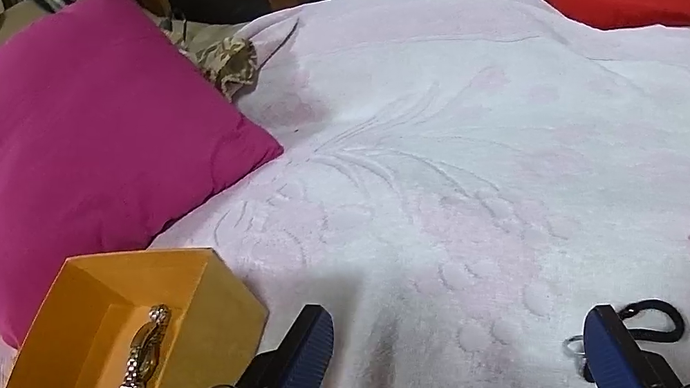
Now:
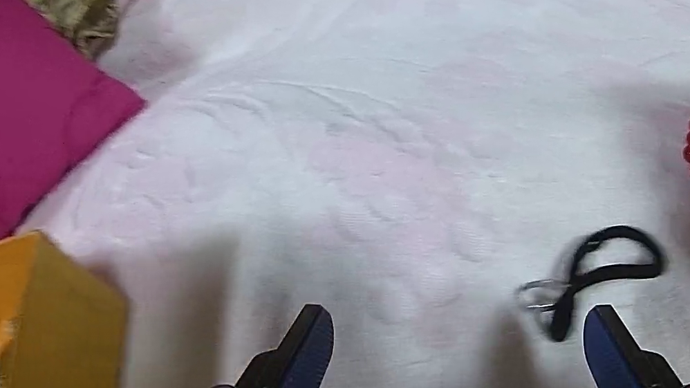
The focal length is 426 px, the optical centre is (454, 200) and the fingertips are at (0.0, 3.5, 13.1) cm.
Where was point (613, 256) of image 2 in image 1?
[644, 323]
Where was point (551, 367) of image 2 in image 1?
out of view
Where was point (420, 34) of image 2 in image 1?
[522, 120]
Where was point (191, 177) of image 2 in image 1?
[324, 222]
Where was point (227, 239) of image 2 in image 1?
[352, 276]
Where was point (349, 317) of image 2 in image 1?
[438, 344]
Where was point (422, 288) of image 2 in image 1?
[495, 329]
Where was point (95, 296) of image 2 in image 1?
[246, 302]
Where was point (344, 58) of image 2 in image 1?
[457, 137]
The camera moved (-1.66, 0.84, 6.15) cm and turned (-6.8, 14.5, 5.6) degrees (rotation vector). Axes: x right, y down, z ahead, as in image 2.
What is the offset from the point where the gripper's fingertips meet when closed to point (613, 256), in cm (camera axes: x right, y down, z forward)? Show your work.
Match in image 1: (644, 323)
Lens distortion: too large to triangulate
Estimated depth ~ 16.8 cm
Right of the camera ~ 6.6 cm
Down from the camera ~ 2.3 cm
Offset = (right, down, depth) - fingertips = (6.6, 2.3, 16.8) - (0.0, 3.5, 13.1) = (6.6, -1.2, 3.7) cm
Between the fingers? no
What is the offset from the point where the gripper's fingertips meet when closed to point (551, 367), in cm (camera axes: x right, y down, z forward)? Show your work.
Match in image 1: out of view, so can't triangulate
Estimated depth ~ 14.0 cm
Right of the camera ~ 3.4 cm
Down from the camera ~ 5.9 cm
Offset = (right, down, depth) - fingertips = (3.4, 5.9, 14.0) - (0.0, 3.5, 13.1) = (3.4, 2.4, 0.9) cm
Between the fingers? no
